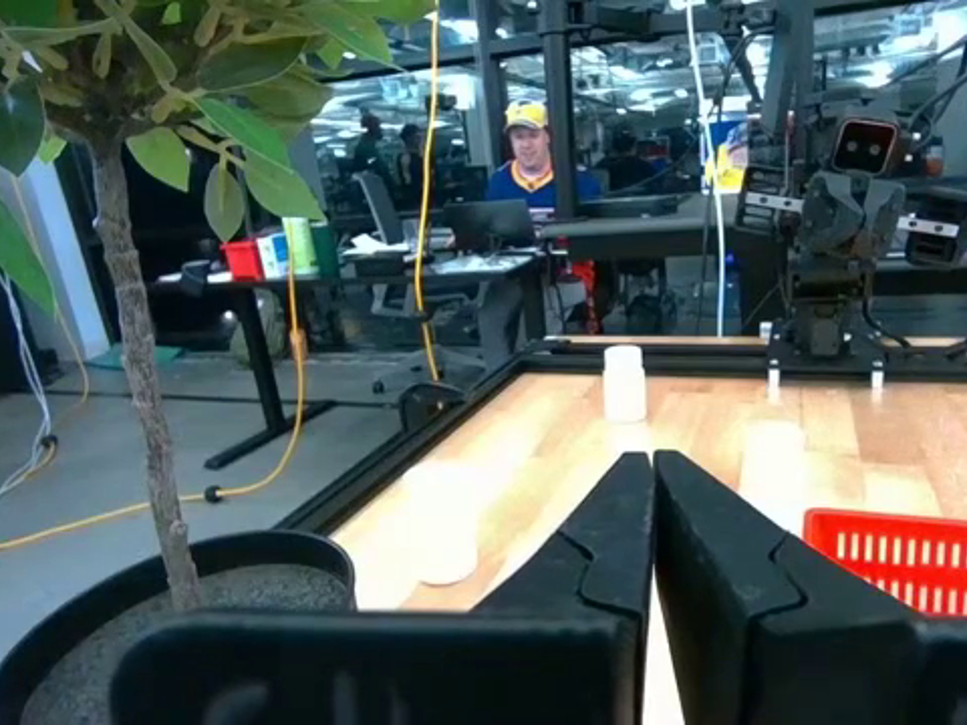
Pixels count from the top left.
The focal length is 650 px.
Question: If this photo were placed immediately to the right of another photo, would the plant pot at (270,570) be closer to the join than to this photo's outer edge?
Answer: yes

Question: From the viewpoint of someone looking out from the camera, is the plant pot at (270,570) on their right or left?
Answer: left

